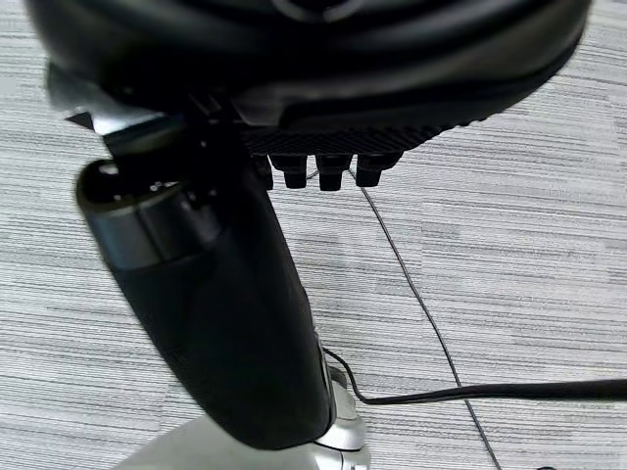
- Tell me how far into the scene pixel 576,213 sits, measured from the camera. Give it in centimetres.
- 64.8 cm.
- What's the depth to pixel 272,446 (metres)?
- 0.096 m.
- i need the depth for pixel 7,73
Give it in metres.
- 0.725 m.
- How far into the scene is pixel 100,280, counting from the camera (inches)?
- 24.4 in.
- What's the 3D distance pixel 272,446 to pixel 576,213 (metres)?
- 0.819 m.
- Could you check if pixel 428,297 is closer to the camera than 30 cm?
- No.
